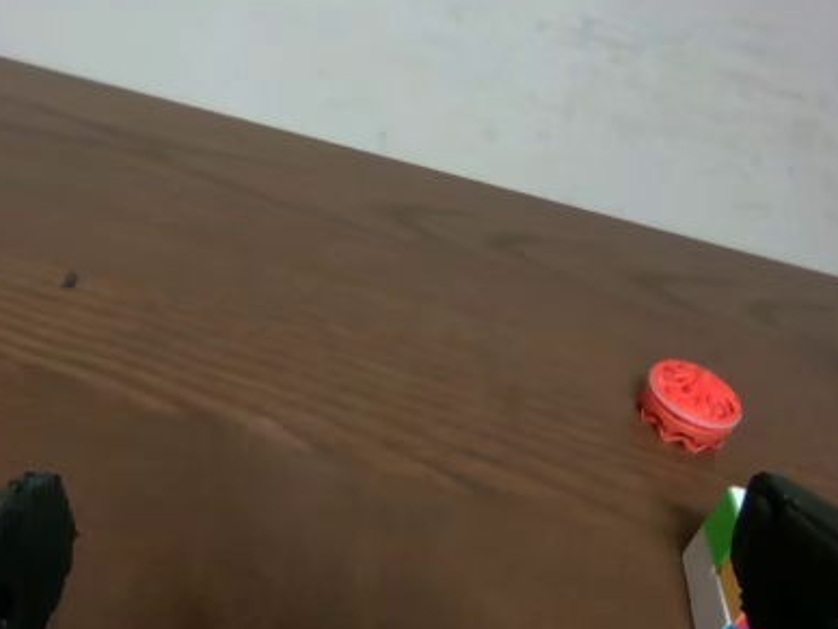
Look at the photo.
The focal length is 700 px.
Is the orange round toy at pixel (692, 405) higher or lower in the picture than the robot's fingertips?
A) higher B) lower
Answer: A
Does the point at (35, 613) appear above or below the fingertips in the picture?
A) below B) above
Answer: A
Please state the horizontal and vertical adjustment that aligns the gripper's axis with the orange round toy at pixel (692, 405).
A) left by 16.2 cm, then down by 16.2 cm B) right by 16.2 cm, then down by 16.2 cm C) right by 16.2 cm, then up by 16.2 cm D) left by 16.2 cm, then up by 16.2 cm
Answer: B
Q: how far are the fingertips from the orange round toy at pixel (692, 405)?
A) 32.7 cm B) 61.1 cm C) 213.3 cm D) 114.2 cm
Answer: A
